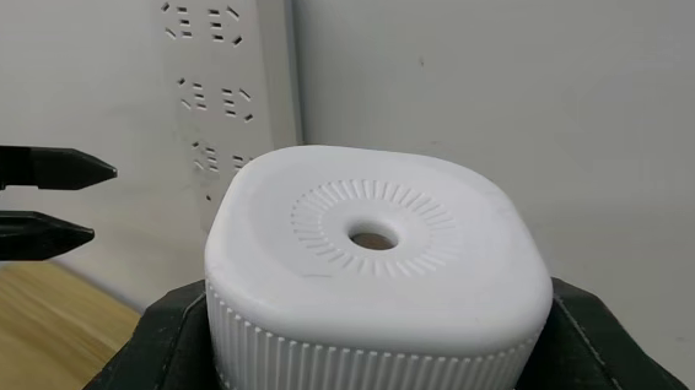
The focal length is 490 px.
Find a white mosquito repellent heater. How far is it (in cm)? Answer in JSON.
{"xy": [380, 291], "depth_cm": 6.8}
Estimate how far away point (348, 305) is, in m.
0.065
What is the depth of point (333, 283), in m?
0.069
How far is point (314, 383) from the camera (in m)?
0.068
